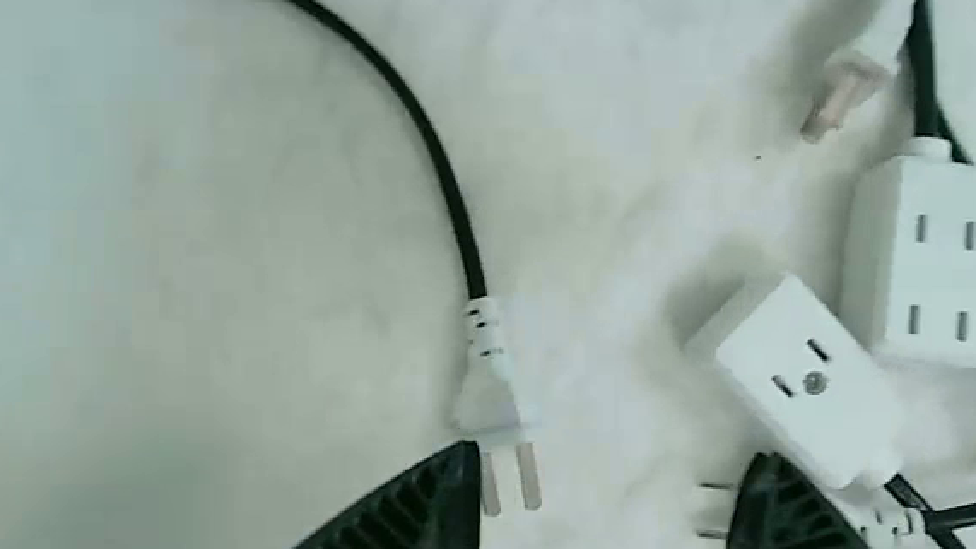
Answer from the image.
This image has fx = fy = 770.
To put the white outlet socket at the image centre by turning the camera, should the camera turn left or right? Right
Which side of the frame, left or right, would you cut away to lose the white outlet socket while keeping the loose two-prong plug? Right
